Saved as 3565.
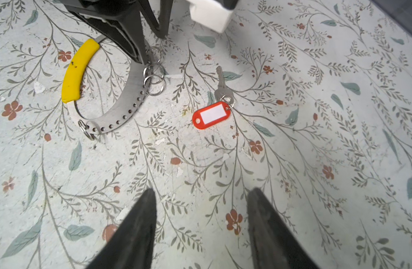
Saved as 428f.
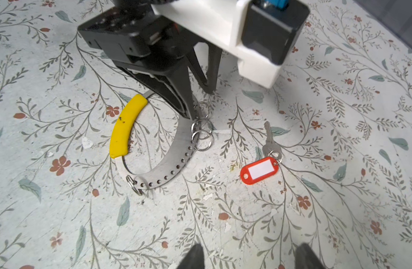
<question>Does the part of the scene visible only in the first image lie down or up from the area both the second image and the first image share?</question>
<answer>Down.</answer>
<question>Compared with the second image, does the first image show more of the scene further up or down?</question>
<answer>Down.</answer>
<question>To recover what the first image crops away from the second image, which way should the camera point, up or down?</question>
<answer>Up.</answer>
